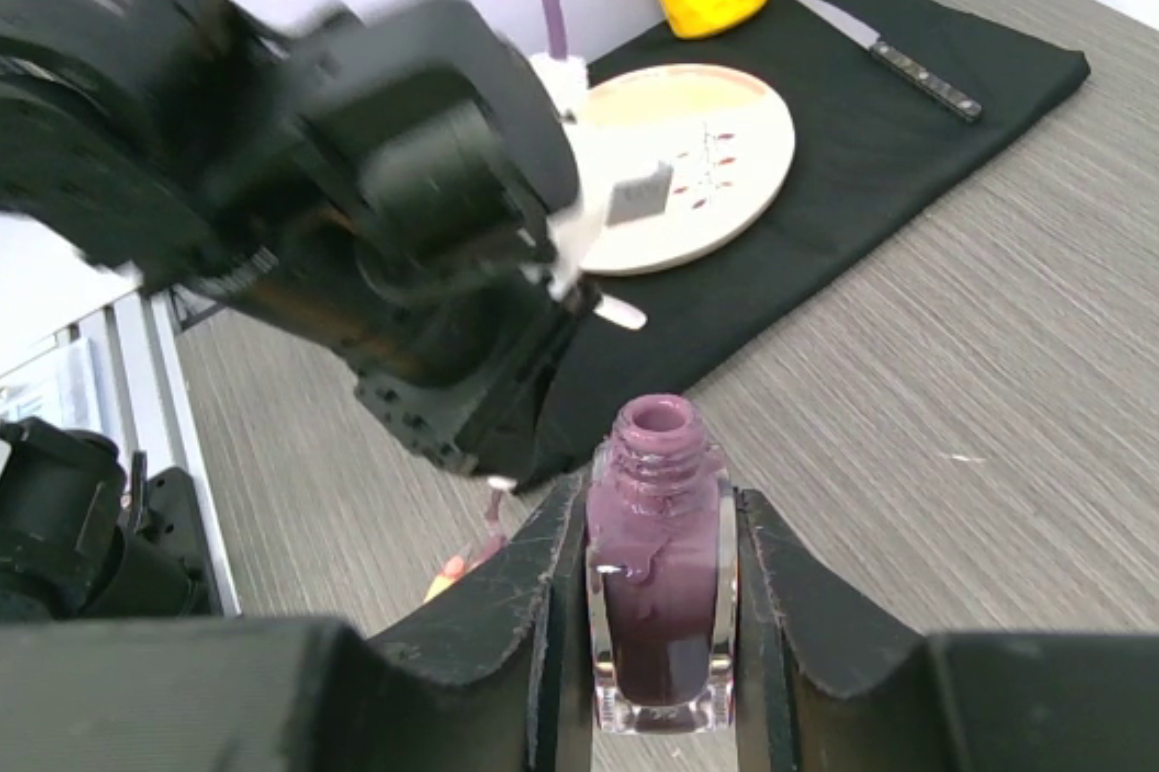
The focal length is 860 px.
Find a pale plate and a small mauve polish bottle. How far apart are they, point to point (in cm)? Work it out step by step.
Pale plate: pixel (714, 121), depth ≈ 61.4 cm
Small mauve polish bottle: pixel (661, 505), depth ≈ 11.5 cm
Difference across the image ≈ 21.7 cm
Depth difference = 61.4 - 11.5 = 49.9 cm
Distance = √(difference across the image² + depth difference²) = √(21.7² + 49.9²) = 54.4 cm
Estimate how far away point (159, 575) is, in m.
0.466
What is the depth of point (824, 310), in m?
0.513
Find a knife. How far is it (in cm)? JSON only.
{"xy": [837, 16], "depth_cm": 65.5}
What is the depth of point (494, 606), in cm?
9.0
